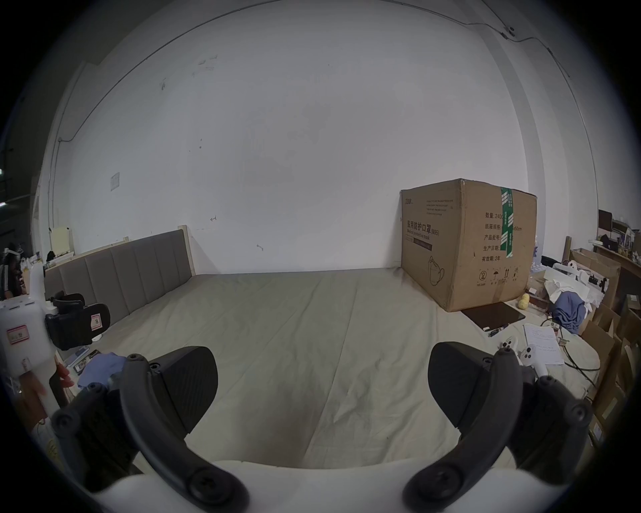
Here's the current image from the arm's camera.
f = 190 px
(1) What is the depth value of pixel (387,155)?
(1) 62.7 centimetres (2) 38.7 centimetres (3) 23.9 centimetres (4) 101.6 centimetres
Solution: 4
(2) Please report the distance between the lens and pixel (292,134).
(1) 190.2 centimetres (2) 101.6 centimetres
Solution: 2
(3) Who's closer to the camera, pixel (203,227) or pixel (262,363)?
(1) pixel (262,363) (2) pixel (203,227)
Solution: 1
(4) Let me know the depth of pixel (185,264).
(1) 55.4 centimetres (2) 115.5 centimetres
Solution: 2
